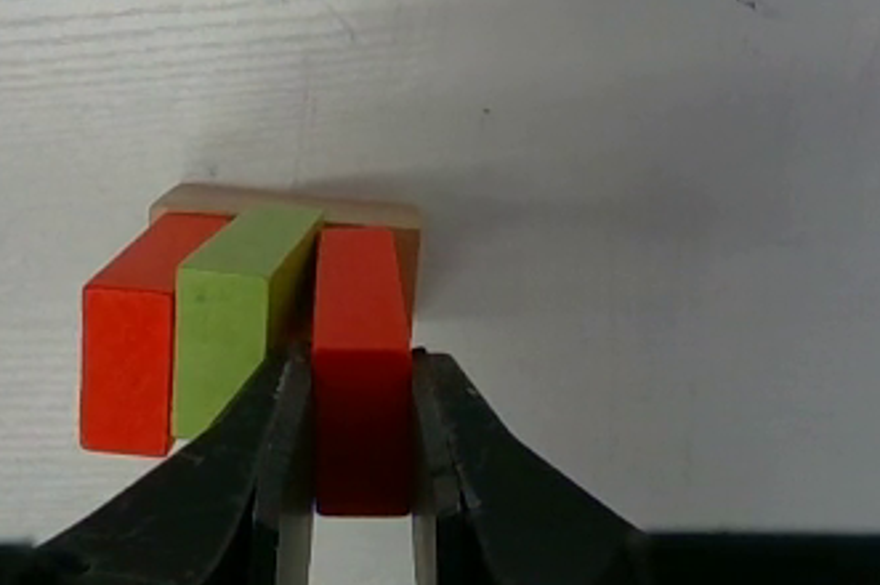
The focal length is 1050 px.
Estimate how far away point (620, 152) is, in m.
0.21
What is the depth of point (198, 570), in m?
0.07
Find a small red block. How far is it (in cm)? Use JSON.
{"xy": [360, 331], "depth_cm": 14.1}
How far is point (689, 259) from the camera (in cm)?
21.1
